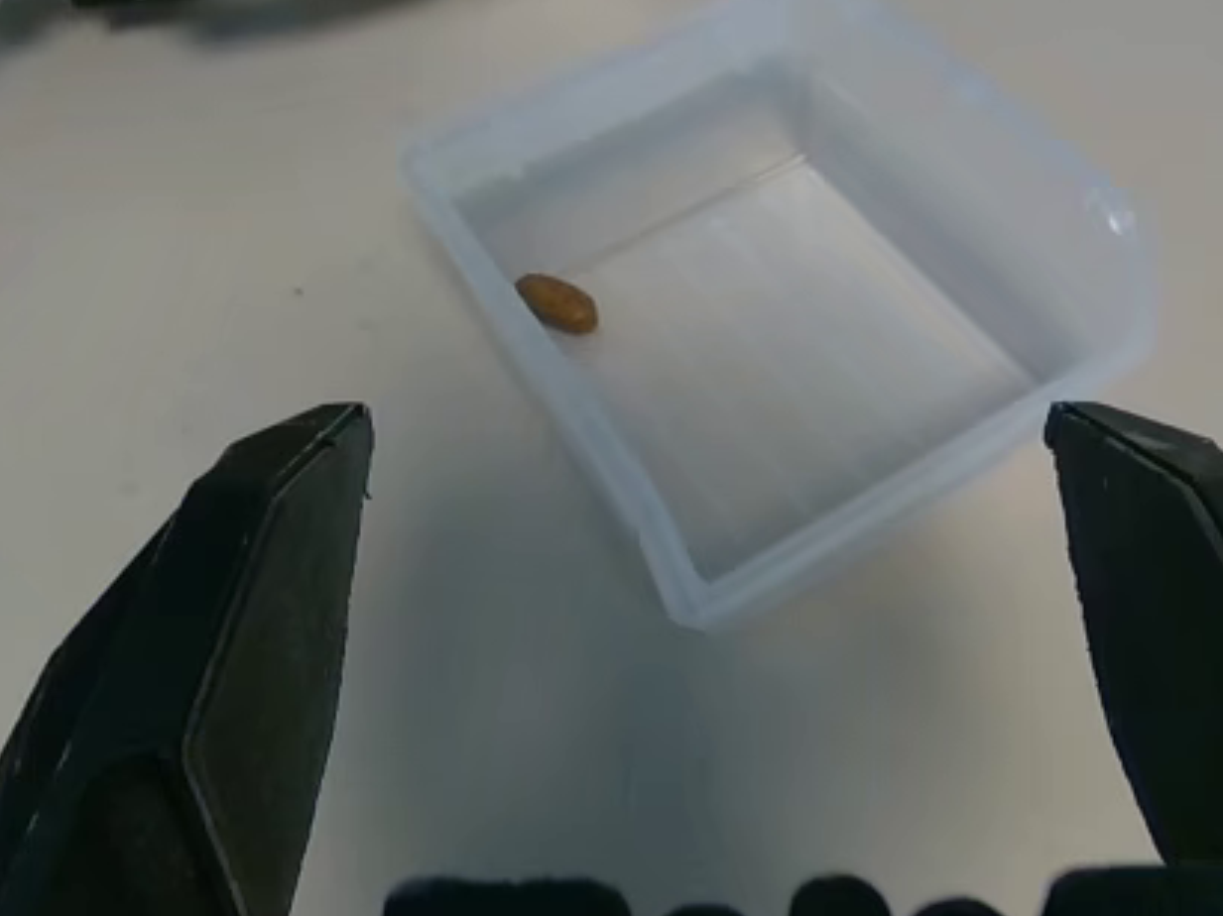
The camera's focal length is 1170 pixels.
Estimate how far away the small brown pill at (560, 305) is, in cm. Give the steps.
Physical span ≈ 2.0 cm
Endpoints: (515, 282), (597, 324)
Apparent span = √((597 - 515)² + (324 - 282)²) = 92 px
Distance from the camera = focal length × physical span / apparent span = 1170 × 2.0 / 92 = 25.4 cm
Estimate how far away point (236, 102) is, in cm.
31.7
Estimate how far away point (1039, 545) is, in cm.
20.7
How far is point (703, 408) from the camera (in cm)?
23.3
